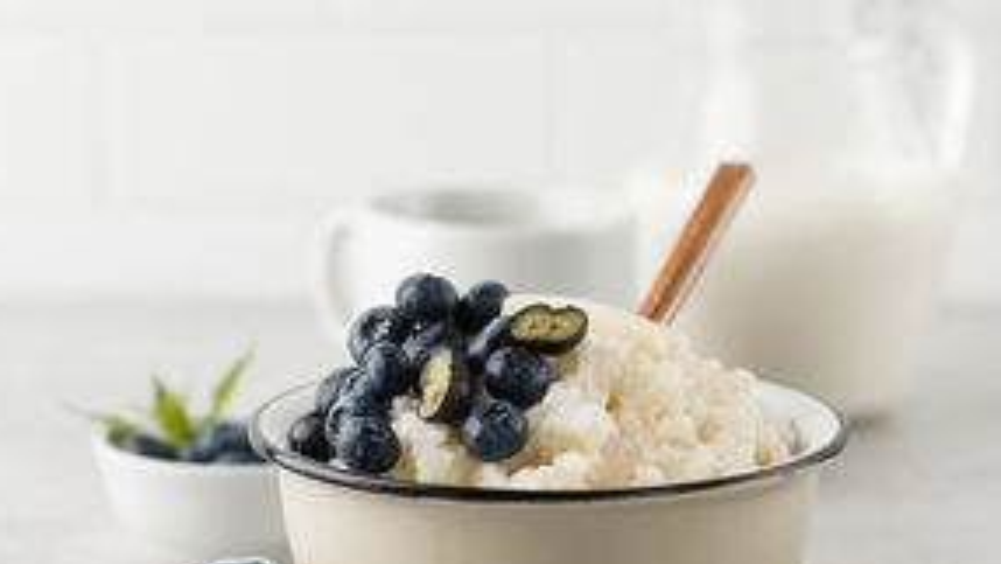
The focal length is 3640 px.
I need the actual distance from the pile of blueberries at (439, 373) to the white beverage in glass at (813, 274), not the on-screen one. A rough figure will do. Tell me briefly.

Best guess: 34 cm.

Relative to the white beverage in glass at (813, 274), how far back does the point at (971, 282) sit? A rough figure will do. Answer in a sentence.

It's 31 cm farther away.

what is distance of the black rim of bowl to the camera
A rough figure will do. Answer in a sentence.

The depth is 83 cm.

